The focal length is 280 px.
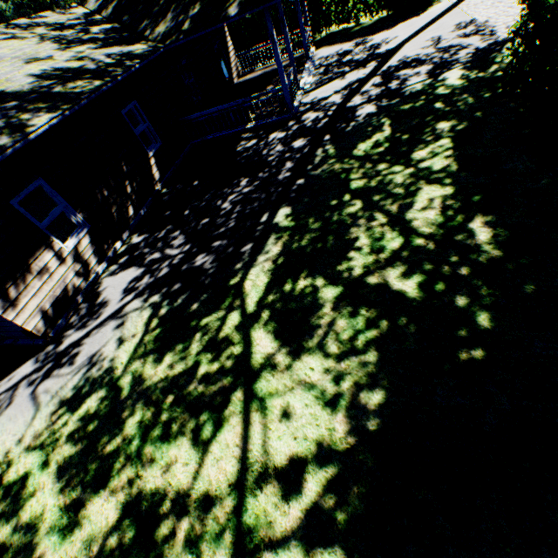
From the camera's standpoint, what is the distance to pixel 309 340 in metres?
4.80

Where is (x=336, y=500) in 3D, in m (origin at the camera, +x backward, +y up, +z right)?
(-3.34, -2.65, 0.68)

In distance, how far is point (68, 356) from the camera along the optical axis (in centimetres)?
642

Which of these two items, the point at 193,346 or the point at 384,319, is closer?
the point at 384,319

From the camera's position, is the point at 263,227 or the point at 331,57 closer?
the point at 263,227

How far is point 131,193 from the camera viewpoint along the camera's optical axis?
31.1 feet

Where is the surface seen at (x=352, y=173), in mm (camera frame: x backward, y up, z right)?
(-7637, 2900, 2017)

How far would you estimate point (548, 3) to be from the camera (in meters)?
5.66

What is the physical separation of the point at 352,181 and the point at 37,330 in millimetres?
8579

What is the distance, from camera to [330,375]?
170 inches

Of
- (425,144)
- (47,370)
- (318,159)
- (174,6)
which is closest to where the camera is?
(47,370)

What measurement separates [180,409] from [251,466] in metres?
1.59

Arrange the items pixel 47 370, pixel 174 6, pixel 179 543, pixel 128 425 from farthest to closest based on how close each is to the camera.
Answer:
pixel 174 6, pixel 47 370, pixel 128 425, pixel 179 543

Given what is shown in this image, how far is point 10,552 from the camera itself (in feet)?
13.4

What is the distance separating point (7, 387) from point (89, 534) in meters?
4.44

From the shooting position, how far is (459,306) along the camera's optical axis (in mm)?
4379

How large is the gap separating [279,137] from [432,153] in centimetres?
575

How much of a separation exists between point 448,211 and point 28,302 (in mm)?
9501

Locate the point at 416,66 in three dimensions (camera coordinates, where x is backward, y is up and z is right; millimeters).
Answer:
(-11000, 8370, 5414)

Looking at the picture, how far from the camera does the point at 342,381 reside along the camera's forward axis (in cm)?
420

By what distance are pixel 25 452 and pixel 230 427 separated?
13.4 feet

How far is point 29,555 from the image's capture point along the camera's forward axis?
3982 mm

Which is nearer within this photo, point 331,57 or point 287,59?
point 331,57
